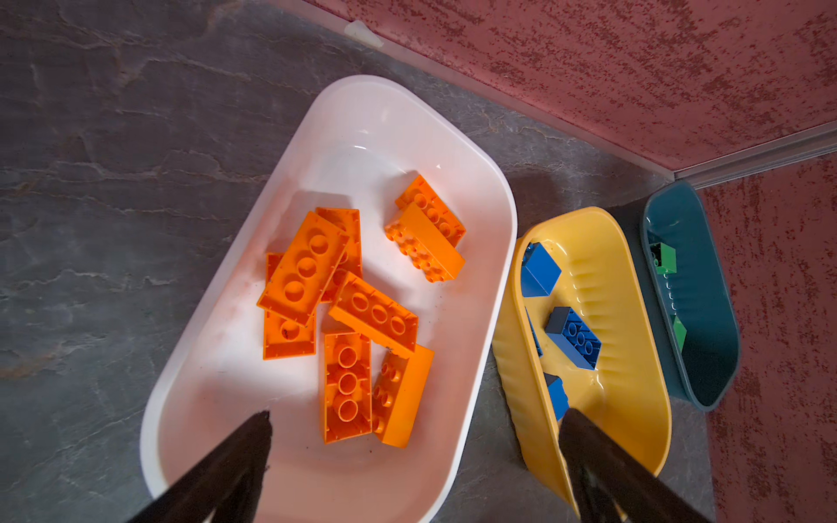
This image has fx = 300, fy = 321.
For the orange brick near [303, 273] versus the yellow container near [620, 395] in the camera frame, the vertical direction is up.
For horizontal centring in the image, the yellow container near [620, 395] has to move to the left.
To reach the orange brick near [303, 273], the yellow container near [620, 395] would have to move horizontally in the image, toward the left.
Best lateral move for the gripper to line up with the white plastic tub near [370, 135]: left.
toward the orange brick near [303, 273], the camera-relative depth direction for the yellow container near [620, 395]: closer
Gripper direction (vertical, image) to get away from the white plastic tub near [370, 135]: down.
